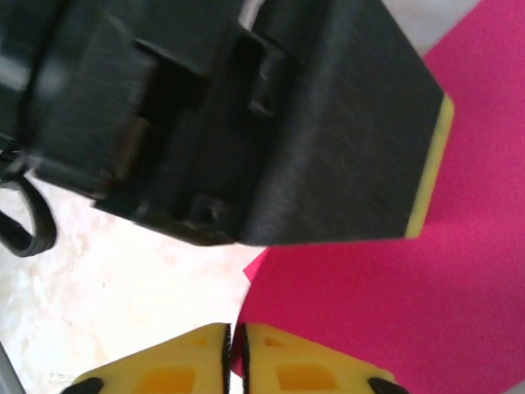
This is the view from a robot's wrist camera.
The pink paper at (x=429, y=308) lies roughly eight centimetres from the fingertips.
